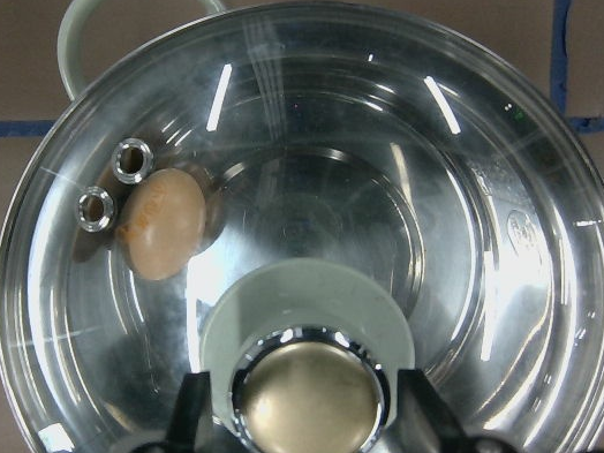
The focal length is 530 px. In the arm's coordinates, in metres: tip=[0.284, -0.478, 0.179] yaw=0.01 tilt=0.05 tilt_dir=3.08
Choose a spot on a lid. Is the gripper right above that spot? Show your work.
Lid: at (428, 156)
Going straight down, the gripper lands at: (303, 401)
Offset right in the picture ≈ 0.063 m
Offset up in the picture ≈ 0.072 m
Picture right, in the arm's axes = (cos(yaw), sin(yaw)) = (cos(0.01), sin(0.01)) = (1.000, 0.010)
Picture up, in the arm's axes = (-sin(yaw), cos(yaw)) = (-0.010, 1.000)
Move = offset right × picture right + offset up × picture up = 0.063 × (1.000, 0.010) + 0.072 × (-0.010, 1.000) = (0.062, 0.073) m
New position = tip + move = (0.284, -0.478) + (0.062, 0.073) = (0.346, -0.405) m
Length of the move = √(0.062² + 0.073²) = 0.096 m
Lined up (within 0.02 m)? 0.096 ≥ 0.02, so no
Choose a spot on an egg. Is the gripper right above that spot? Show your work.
Egg: at (159, 233)
Going straight down, the gripper lands at: (303, 401)
Offset right in the picture ≈ -0.067 m
Offset up in the picture ≈ 0.038 m
Picture right, in the arm's axes = (cos(yaw), sin(yaw)) = (cos(0.01), sin(0.01)) = (1.000, 0.010)
Picture up, in the arm's axes = (-sin(yaw), cos(yaw)) = (-0.010, 1.000)
Move = offset right × picture right + offset up × picture up = -0.067 × (1.000, 0.010) + 0.038 × (-0.010, 1.000) = (-0.067, 0.037) m
New position = tip + move = (0.284, -0.478) + (-0.067, 0.037) = (0.217, -0.441) m
Length of the move = √((-0.067)² + 0.037²) = 0.077 m
Lined up (within 0.02 m)? 0.077 ≥ 0.02, so no
